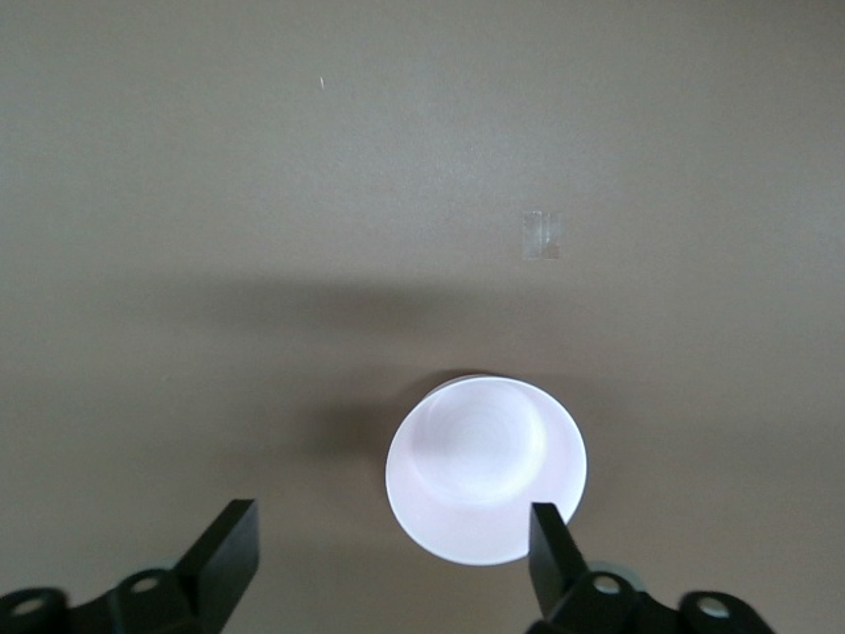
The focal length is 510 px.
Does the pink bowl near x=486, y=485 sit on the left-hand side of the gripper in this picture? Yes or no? no
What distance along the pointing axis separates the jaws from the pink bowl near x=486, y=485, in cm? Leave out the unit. 17.7
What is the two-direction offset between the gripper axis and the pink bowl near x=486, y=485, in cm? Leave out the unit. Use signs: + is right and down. (5.1, 6.4)
